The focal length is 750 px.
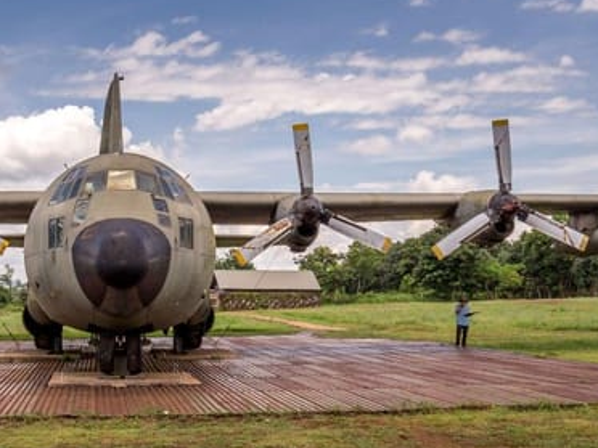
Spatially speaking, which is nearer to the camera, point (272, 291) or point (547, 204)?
point (547, 204)

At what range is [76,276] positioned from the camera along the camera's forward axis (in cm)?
1059

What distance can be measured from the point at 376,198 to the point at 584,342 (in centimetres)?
684

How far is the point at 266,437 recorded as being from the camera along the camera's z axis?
8.03 meters

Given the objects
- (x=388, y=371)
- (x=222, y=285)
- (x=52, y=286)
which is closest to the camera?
(x=52, y=286)

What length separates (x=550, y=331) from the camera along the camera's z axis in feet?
94.1

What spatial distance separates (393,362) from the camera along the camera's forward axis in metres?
16.9

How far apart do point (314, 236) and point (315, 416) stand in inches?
388

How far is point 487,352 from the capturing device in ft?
65.6

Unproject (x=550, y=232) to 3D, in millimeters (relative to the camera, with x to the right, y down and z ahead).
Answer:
(5893, 183, 20116)

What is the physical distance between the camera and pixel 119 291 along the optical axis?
34.2ft

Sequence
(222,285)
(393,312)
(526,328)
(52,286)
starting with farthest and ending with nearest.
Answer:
(222,285) > (393,312) > (526,328) > (52,286)

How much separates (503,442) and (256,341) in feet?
50.6

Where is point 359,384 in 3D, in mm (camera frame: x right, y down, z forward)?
(892, 2626, 12797)

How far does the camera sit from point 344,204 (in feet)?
71.1

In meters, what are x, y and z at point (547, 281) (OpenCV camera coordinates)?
(24.81, 5.98, 85.89)

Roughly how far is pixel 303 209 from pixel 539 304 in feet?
126

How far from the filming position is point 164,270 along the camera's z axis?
1072cm

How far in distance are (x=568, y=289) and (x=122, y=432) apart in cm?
8513

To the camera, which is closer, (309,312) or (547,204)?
(547,204)

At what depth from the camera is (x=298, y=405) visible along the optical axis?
10359 mm

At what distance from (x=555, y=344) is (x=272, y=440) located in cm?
1618

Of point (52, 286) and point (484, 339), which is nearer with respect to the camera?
point (52, 286)
